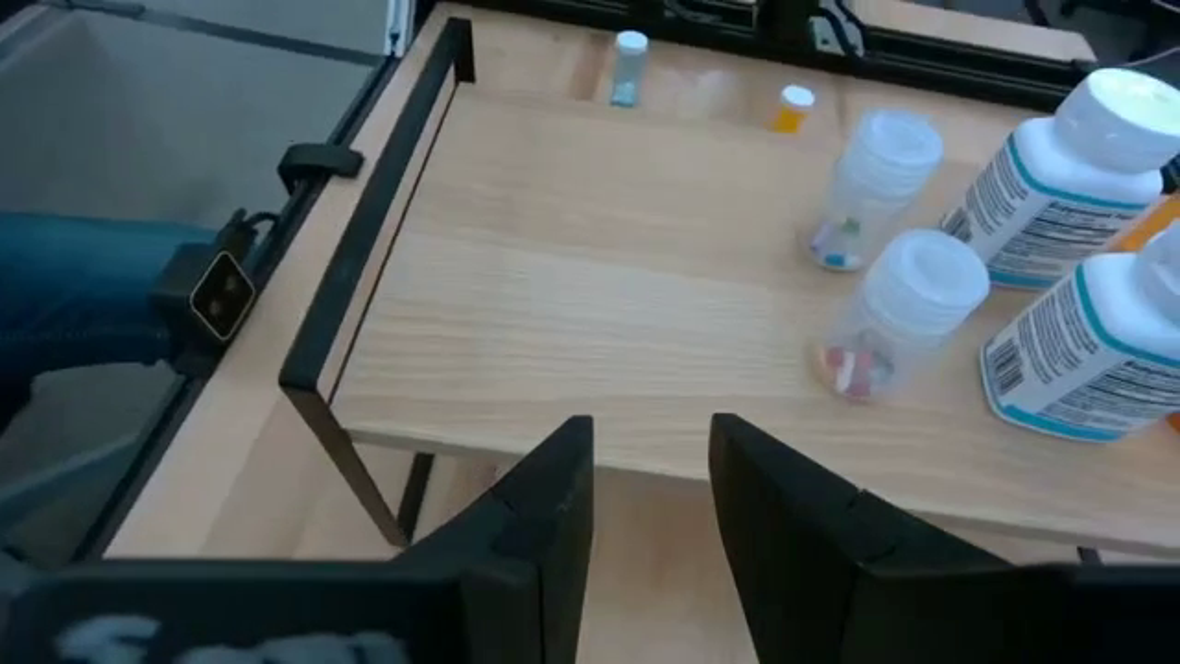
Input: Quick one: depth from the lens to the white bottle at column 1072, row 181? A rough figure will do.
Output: About 0.21 metres
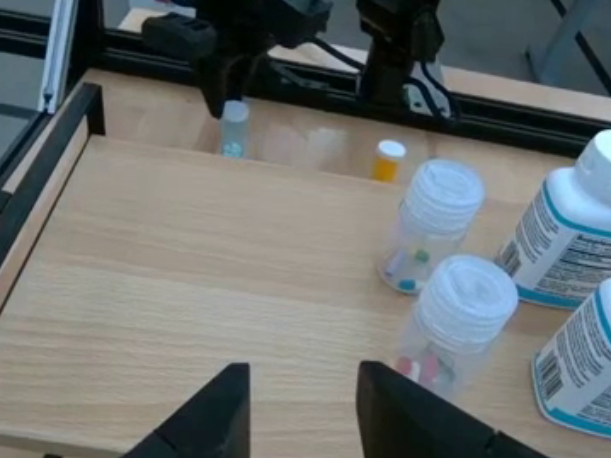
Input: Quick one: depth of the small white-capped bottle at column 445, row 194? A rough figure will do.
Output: About 0.24 metres
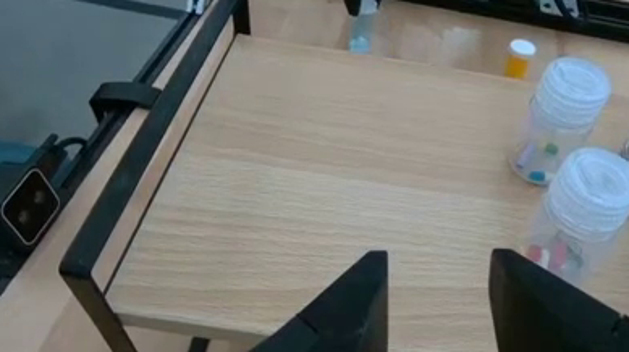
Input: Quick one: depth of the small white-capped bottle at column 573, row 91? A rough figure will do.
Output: About 0.24 metres
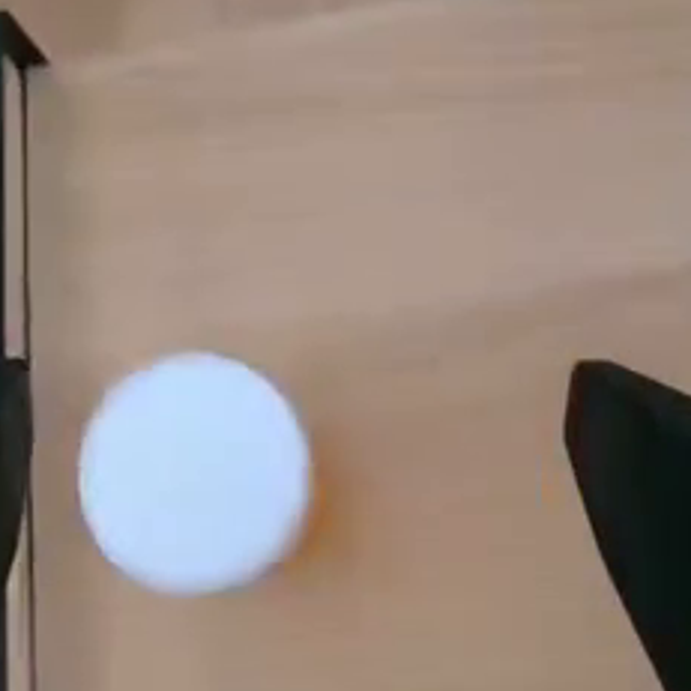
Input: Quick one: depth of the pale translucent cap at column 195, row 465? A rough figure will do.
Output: About 0.19 metres
